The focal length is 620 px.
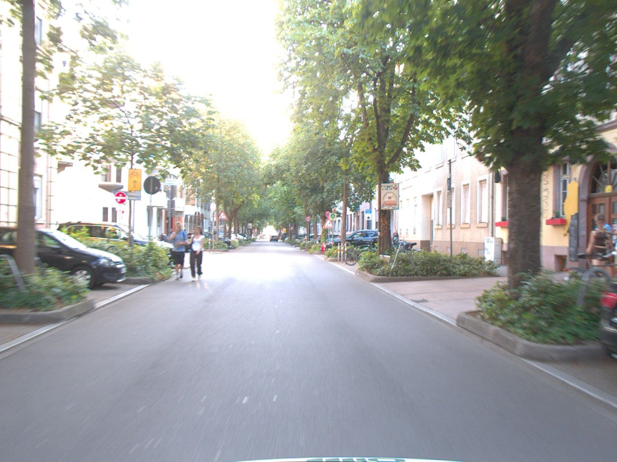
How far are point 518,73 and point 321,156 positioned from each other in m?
23.0

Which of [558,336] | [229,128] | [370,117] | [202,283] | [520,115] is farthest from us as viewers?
[229,128]

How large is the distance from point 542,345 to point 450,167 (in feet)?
89.2

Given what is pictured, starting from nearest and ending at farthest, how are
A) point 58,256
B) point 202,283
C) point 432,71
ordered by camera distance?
point 432,71
point 58,256
point 202,283

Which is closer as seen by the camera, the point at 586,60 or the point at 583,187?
the point at 586,60

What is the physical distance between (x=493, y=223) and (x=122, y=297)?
58.8ft

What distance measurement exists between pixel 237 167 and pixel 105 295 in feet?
115

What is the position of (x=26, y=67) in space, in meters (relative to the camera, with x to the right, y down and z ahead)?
(-4.94, -2.73, 11.00)

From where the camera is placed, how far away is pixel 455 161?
33091mm

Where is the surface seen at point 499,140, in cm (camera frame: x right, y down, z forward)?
(291, -132, 943)

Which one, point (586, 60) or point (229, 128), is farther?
point (229, 128)

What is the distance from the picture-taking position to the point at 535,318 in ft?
26.9

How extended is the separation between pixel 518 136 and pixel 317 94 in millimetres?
9767

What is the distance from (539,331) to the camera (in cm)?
824

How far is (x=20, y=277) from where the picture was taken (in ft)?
35.8

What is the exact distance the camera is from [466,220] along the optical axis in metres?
31.9

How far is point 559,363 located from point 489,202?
21.3 m

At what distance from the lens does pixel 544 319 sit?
8440 mm

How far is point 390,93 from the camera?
75.9ft

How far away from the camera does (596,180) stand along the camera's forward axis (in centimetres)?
1990

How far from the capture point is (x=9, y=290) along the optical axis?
10880 mm

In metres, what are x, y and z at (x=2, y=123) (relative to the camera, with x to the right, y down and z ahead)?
(-11.16, -3.77, 22.96)
